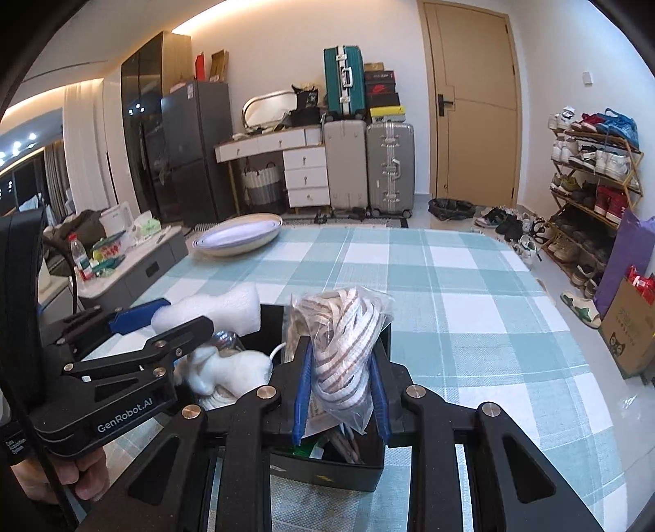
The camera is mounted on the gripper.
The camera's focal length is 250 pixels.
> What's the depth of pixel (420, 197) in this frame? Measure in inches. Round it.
86
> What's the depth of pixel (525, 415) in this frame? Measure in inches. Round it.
6
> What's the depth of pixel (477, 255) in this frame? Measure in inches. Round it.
16
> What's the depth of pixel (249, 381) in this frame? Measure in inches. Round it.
6
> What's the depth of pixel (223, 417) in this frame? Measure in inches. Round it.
3
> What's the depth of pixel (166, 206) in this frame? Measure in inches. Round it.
87
